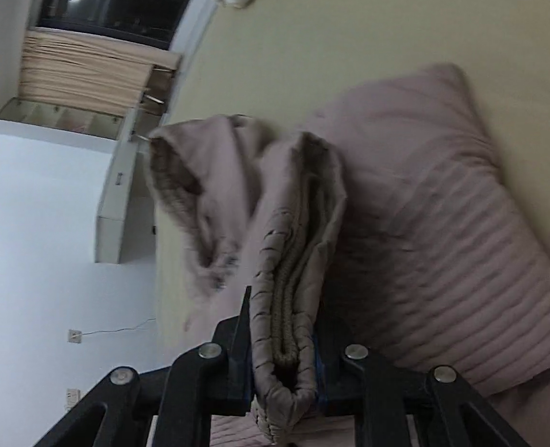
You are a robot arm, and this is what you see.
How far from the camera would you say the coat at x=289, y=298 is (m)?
0.092
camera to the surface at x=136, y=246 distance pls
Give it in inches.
83.0
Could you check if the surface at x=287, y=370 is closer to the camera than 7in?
yes
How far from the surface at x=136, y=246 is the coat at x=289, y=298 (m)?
2.294
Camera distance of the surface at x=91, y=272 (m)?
1.762
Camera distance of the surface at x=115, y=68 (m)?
2.227
